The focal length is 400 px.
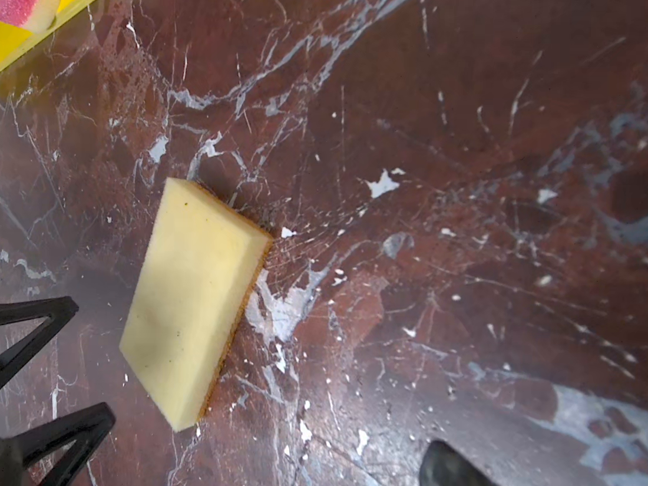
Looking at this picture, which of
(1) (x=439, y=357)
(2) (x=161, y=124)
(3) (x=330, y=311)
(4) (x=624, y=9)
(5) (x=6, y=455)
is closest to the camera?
(5) (x=6, y=455)

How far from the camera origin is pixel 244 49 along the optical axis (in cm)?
21.0

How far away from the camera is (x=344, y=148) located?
0.596 ft

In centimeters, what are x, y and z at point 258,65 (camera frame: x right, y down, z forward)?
(-3.5, -8.8, 20.5)

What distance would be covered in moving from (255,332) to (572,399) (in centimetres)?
12.4

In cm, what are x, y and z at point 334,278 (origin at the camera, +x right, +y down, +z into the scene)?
(0.3, 1.5, 18.5)

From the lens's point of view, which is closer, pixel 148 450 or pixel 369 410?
pixel 369 410

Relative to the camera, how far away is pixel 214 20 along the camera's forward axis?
0.222 meters

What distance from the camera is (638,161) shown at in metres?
0.138

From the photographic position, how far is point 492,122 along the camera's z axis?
155mm

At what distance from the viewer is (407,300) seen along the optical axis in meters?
0.169

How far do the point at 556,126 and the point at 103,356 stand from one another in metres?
0.307

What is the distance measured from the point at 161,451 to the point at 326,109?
22.5 cm

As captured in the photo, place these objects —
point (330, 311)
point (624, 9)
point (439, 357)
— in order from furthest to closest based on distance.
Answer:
point (330, 311), point (439, 357), point (624, 9)

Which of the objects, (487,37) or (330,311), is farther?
(330,311)

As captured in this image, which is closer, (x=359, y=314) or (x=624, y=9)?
(x=624, y=9)

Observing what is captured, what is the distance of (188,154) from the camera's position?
0.767 ft

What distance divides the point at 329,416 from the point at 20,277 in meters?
0.397

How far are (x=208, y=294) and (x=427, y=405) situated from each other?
10.5cm

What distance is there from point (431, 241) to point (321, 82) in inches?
3.24

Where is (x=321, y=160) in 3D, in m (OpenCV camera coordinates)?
(-0.003, -0.035, 0.187)

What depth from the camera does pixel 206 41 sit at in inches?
8.88

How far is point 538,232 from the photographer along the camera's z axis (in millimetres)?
149
